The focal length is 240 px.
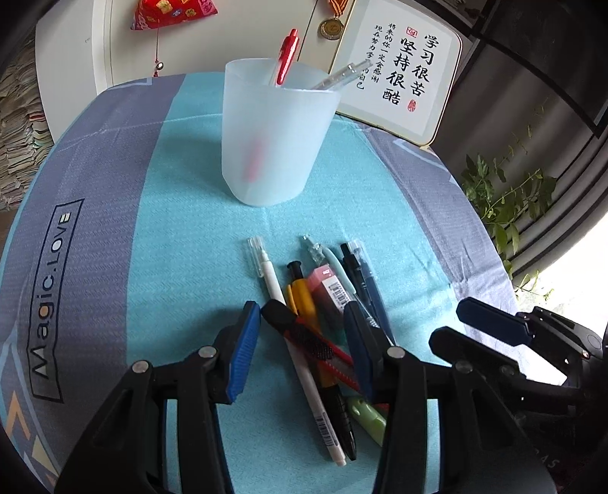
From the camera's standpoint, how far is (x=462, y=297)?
181 millimetres

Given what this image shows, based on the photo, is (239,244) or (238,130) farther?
(239,244)

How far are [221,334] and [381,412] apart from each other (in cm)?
10.2

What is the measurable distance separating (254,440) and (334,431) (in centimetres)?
4.5

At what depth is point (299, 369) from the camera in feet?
0.382

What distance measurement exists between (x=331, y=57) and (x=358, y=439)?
28.89 inches

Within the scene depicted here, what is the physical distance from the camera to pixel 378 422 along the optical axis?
102 millimetres

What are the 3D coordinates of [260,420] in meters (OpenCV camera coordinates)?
(-0.024, 0.094, 0.100)

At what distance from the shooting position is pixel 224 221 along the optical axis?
161 millimetres

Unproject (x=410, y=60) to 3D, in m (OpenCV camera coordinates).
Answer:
(0.162, -0.285, 0.245)

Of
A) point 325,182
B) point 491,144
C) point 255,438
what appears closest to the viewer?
point 255,438

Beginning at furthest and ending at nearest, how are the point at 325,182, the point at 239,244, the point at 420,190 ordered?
the point at 420,190 → the point at 325,182 → the point at 239,244

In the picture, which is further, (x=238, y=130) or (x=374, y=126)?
(x=374, y=126)

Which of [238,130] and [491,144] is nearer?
[238,130]

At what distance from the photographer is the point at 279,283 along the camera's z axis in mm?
147

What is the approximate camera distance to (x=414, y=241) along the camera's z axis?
202 mm

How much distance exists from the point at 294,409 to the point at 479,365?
0.102 m

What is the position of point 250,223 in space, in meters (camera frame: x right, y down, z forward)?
(-0.038, -0.017, 0.166)

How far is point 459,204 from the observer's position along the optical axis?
269 mm

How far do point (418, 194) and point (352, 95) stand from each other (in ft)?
0.570

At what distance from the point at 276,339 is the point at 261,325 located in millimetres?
12

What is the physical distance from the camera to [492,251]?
0.784 feet

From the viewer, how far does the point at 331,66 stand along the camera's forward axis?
0.851 feet
